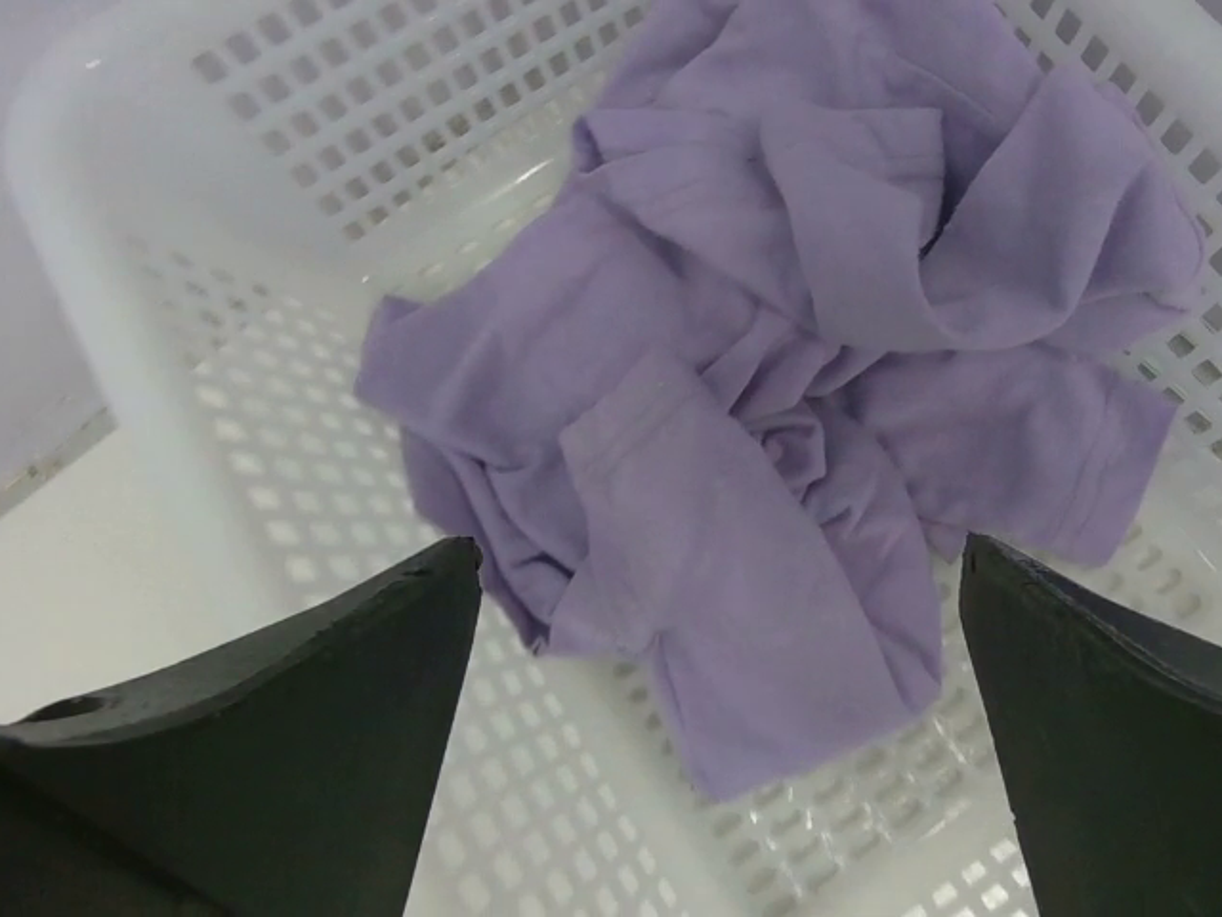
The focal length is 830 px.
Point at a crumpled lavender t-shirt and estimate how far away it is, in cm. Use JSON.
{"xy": [778, 383], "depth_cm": 23.6}
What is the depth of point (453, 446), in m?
0.251
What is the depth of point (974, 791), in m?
0.255
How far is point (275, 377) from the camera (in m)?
0.231
